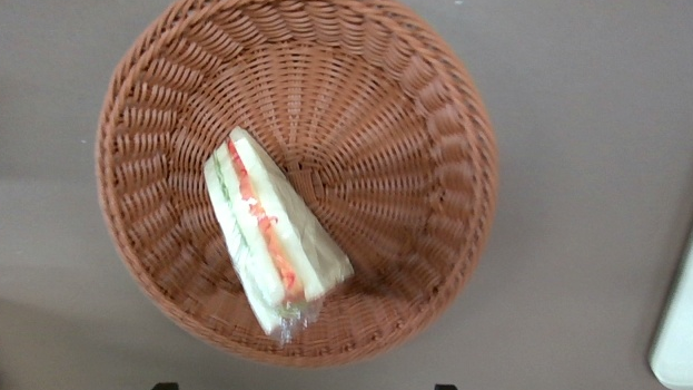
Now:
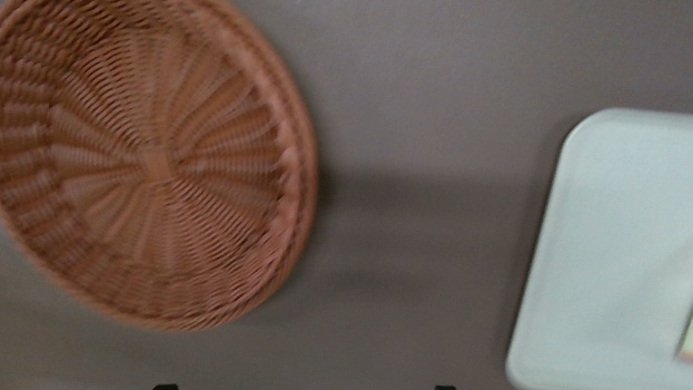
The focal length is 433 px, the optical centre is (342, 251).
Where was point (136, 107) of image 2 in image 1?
[273, 128]
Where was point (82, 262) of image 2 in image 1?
[210, 300]
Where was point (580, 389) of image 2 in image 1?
out of view
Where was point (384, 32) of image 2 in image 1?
[548, 36]
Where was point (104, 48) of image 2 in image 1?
[239, 66]
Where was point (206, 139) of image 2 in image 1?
[352, 159]
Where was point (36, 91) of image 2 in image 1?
[164, 117]
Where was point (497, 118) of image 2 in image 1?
[659, 119]
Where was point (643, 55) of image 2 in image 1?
out of view
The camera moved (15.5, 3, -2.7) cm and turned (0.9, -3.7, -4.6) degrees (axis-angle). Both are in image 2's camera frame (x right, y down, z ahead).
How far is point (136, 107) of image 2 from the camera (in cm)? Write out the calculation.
Same point in image 1: (273, 128)
Lens distortion: small
With the camera's turn undone = (273, 128) rotated by (-0.9, 3.7, 4.6) degrees = (311, 132)
Disparity in x = 311 - 136 = 175 px
Pixels from centre = 311 - 342 = -31 px
Depth = (focal length * move right - pixels from centre * move ahead) / disparity = (433 * 15.5 - (-31) * (-2.7)) / 175 = (6711.5 - 83.7) / 175 = 6627.8 / 175 = 37.9 cm
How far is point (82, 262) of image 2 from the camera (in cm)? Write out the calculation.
Same point in image 1: (210, 300)
Lens distortion: small
With the camera's turn undone = (210, 300) rotated by (-0.9, 3.7, 4.6) degrees = (236, 297)
Disparity in x = 236 - 82 = 154 px
Pixels from centre = 236 - 342 = -106 px
Depth = (focal length * move right - pixels from centre * move ahead) / disparity = (433 * 15.5 - (-106) * (-2.7)) / 154 = (6711.5 - 286.2) / 154 = 6425.3 / 154 = 41.7 cm
